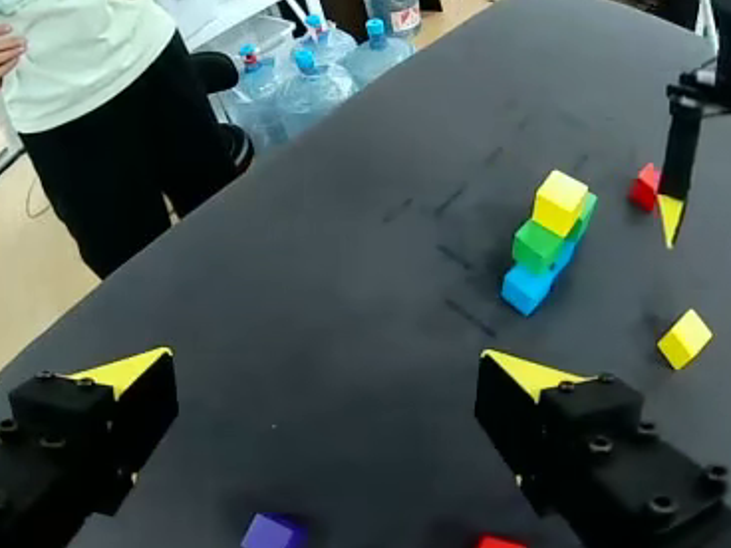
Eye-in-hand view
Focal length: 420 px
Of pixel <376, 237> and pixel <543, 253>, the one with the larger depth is pixel <376, 237>.
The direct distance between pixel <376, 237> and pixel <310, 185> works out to 11cm.
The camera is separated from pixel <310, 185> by 44cm.
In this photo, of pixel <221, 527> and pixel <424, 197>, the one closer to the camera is pixel <221, 527>.
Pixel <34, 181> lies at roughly 200cm from the camera.
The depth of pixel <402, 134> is 46cm.
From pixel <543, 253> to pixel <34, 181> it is 285cm.
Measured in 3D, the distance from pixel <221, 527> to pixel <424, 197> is 35cm.
